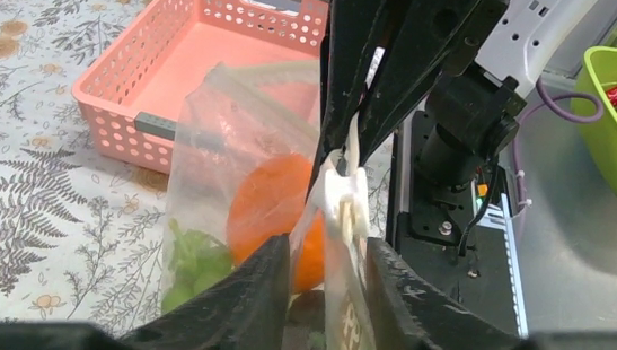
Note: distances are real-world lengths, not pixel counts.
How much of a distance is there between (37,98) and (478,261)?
0.49m

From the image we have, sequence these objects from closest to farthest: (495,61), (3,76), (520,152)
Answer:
(495,61), (3,76), (520,152)

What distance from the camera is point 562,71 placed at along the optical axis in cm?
77.0

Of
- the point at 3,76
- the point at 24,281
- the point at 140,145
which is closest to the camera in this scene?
the point at 24,281

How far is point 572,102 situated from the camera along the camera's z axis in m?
0.69

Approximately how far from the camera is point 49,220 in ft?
1.43

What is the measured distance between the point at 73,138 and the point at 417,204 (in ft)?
1.18

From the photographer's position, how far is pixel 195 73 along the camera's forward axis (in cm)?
60.1

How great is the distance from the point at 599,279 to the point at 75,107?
1.942ft

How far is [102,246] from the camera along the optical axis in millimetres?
428

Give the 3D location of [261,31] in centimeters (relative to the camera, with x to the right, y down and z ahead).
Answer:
(-6.3, -19.4, 66.4)

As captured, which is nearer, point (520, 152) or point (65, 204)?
point (65, 204)

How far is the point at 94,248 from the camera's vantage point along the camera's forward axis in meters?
0.43

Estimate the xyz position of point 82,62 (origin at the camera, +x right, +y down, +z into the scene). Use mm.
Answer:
(-264, -131, 582)

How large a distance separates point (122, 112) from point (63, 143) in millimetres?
112

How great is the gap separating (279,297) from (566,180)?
23.32 inches

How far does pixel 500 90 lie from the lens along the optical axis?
0.43 meters

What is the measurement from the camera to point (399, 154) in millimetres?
572

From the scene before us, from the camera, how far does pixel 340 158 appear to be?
0.16m

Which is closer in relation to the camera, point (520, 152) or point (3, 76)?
point (3, 76)

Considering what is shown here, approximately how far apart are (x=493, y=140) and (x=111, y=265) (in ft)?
1.18

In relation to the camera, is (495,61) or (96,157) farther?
(96,157)

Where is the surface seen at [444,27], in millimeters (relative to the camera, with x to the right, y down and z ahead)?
(41, -44, 145)
